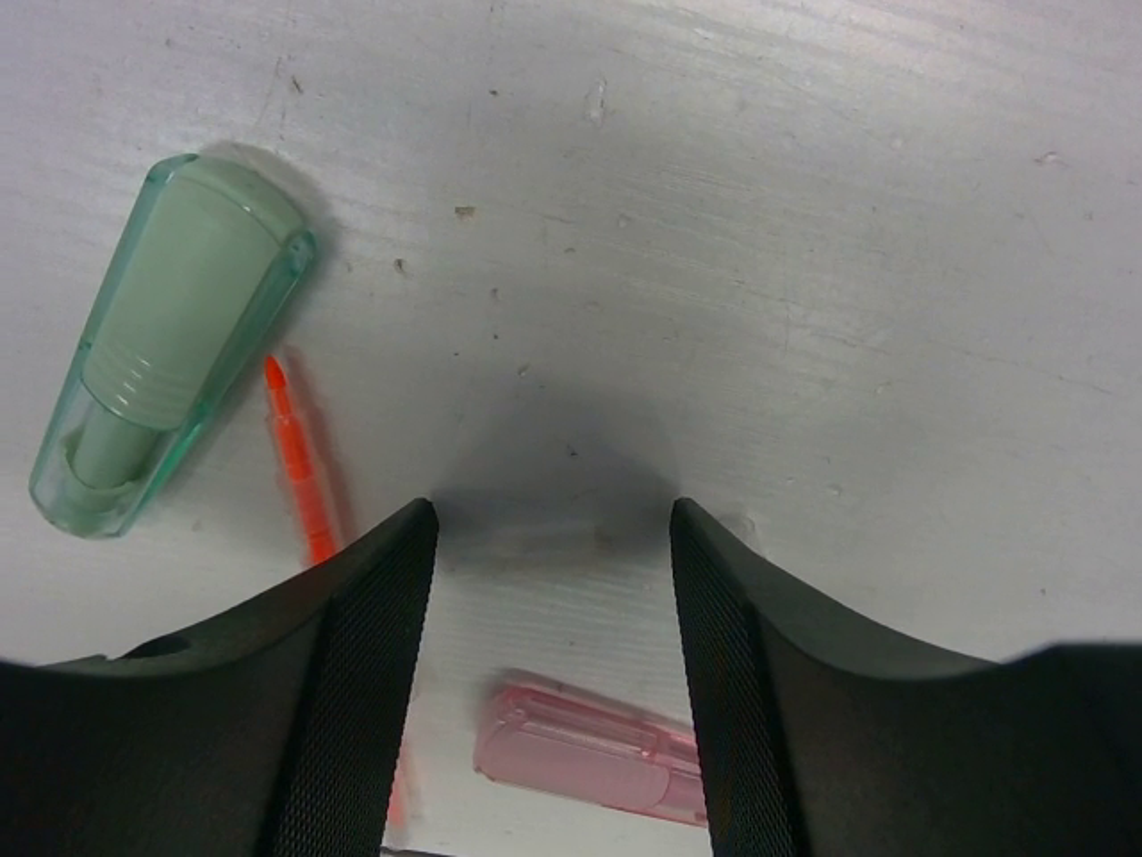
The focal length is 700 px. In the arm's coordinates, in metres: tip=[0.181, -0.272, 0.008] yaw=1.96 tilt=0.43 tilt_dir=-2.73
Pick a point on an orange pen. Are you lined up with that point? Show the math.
Orange pen: pixel (304, 481)
Spot straight below the gripper: (544, 533)
Error right in the picture ≈ -0.049 m
Error up in the picture ≈ 0.016 m
Picture right, in the arm's axes = (cos(yaw), sin(yaw)) = (cos(1.96), sin(1.96)) = (-0.379, 0.925)
Picture up, in the arm's axes = (-sin(yaw), cos(yaw)) = (-0.925, -0.379)
Move = error right · picture right + error up · picture up = -0.049 · (-0.379, 0.925) + 0.016 · (-0.925, -0.379) = (0.004, -0.051) m
Target = tip + move = (0.181, -0.272) + (0.004, -0.051) = (0.185, -0.323) m
Length of the move = √(0.004² + (-0.051)²) = 0.051 m
Lined up (within 0.02 m)? 0.051 ≥ 0.02, so no
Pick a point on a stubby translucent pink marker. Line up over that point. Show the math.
Stubby translucent pink marker: pixel (557, 740)
Spot straight below the gripper: (544, 533)
Error right in the picture ≈ 0.003 m
Error up in the picture ≈ -0.055 m
Picture right, in the arm's axes = (cos(yaw), sin(yaw)) = (cos(1.96), sin(1.96)) = (-0.379, 0.925)
Picture up, in the arm's axes = (-sin(yaw), cos(yaw)) = (-0.925, -0.379)
Move = error right · picture right + error up · picture up = 0.003 · (-0.379, 0.925) + (-0.055) · (-0.925, -0.379) = (0.050, 0.024) m
Target = tip + move = (0.181, -0.272) + (0.050, 0.024) = (0.231, -0.248) m
Length of the move = √(0.050² + 0.024²) = 0.055 m
Lined up already (within 0.02 m)? 0.055 ≥ 0.02, so no
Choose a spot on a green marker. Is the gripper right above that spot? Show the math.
Green marker: pixel (216, 249)
Spot straight below the gripper: (544, 533)
Error right in the picture ≈ -0.052 m
Error up in the picture ≈ 0.063 m
Picture right, in the arm's axes = (cos(yaw), sin(yaw)) = (cos(1.96), sin(1.96)) = (-0.379, 0.925)
Picture up, in the arm's axes = (-sin(yaw), cos(yaw)) = (-0.925, -0.379)
Move = error right · picture right + error up · picture up = -0.052 · (-0.379, 0.925) + 0.063 · (-0.925, -0.379) = (-0.039, -0.072) m
Target = tip + move = (0.181, -0.272) + (-0.039, -0.072) = (0.142, -0.344) m
Length of the move = √((-0.039)² + (-0.072)²) = 0.082 m
Lined up (within 0.02 m)? 0.082 ≥ 0.02, so no
